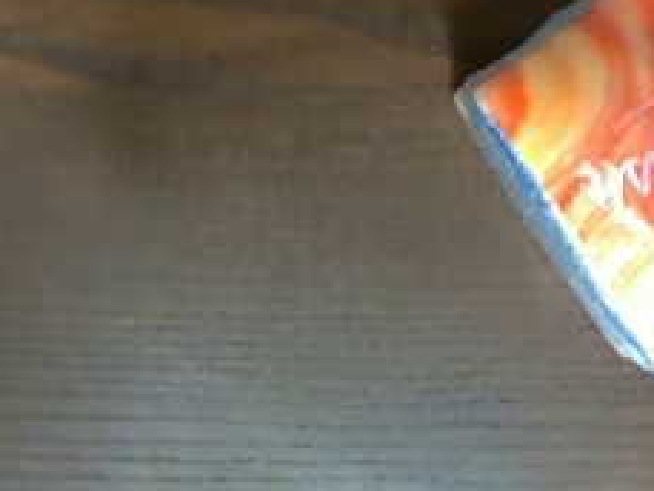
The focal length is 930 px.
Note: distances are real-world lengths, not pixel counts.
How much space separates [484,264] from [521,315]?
0.015 metres

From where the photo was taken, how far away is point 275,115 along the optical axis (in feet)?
0.685

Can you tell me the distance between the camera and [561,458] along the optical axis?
8.61 inches

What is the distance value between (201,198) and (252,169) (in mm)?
13

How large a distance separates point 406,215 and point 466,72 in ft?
0.113

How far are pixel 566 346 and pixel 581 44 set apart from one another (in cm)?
7.2

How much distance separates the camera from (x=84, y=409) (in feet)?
0.705

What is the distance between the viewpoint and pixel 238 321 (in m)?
0.214

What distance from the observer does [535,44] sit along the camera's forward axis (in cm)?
18.2

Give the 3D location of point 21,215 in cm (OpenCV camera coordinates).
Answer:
(-6.9, -0.7, 21.0)

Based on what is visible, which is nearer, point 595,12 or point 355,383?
point 595,12

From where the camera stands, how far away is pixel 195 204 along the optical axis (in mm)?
210

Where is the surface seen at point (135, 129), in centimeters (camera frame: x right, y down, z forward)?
(-4.3, -2.6, 20.8)

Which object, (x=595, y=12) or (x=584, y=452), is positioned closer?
(x=595, y=12)

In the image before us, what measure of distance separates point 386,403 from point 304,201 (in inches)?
2.01

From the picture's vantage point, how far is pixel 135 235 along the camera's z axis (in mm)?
211

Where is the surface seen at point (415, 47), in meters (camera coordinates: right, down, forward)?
(0.020, -0.044, 0.208)

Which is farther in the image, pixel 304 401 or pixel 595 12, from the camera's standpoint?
pixel 304 401

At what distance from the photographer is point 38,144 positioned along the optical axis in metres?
0.208

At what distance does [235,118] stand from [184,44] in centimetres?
2.0

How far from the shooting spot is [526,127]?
7.17 inches
